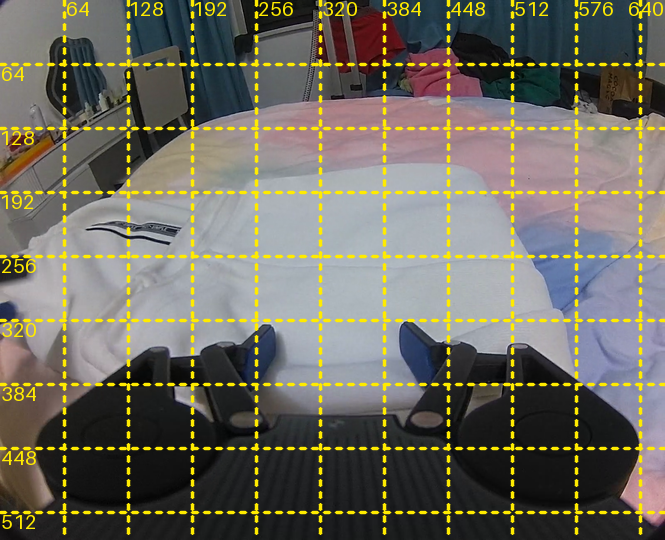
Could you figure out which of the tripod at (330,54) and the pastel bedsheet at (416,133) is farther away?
The tripod.
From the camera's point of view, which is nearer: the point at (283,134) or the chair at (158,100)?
The point at (283,134).
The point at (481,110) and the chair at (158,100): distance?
52.7 in.
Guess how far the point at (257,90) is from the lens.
65.2 in.
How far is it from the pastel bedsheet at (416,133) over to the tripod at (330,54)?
33.0 in.
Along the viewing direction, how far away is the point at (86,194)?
39.0 in.
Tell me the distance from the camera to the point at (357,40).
42.1 in.
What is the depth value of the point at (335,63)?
39.0 in.
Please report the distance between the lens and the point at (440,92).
42.1 in.
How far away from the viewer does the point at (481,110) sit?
17.3 in.
